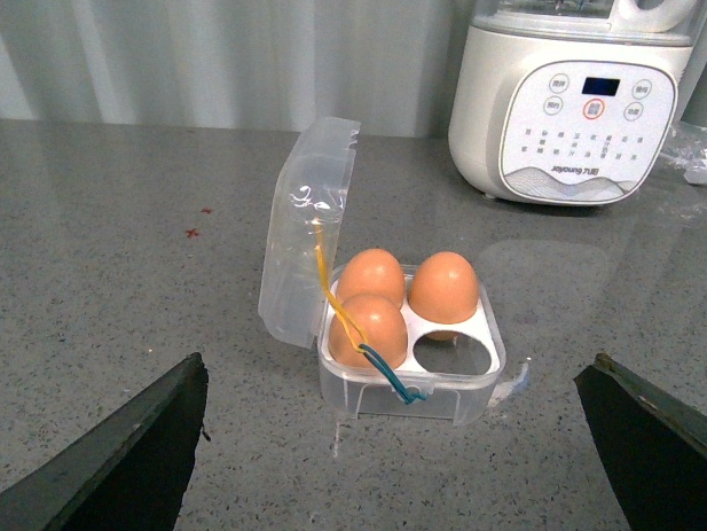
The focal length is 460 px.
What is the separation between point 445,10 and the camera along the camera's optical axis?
628mm

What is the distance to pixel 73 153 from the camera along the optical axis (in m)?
0.58

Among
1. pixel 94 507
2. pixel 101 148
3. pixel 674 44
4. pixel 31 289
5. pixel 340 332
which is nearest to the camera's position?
pixel 94 507

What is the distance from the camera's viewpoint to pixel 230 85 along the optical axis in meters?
0.68

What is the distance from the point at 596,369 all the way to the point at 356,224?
36.1 centimetres

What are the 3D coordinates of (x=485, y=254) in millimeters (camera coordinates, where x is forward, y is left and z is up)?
(412, -118, 10)

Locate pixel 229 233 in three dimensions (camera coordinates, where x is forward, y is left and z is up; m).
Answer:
(0.415, 0.112, 0.029)

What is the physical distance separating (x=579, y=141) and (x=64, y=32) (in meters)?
0.68

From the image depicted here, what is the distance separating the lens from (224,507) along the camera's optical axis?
201 mm

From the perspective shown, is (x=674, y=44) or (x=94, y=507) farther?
(x=674, y=44)

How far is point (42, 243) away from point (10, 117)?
1.481 feet

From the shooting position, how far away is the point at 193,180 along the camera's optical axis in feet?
1.71

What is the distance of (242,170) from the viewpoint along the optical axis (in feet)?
1.83

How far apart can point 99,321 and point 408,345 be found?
0.21 meters

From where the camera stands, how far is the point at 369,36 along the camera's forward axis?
64.5cm

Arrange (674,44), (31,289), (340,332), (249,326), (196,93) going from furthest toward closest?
(196,93) > (674,44) > (31,289) > (249,326) > (340,332)

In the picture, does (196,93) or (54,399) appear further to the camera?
(196,93)

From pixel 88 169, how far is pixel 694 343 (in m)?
0.62

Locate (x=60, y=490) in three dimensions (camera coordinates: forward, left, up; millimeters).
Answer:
(61, 40, -31)

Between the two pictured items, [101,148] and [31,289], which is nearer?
[31,289]

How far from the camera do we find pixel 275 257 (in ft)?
0.62

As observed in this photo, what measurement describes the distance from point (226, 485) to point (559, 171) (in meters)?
0.40

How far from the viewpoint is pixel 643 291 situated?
0.37m
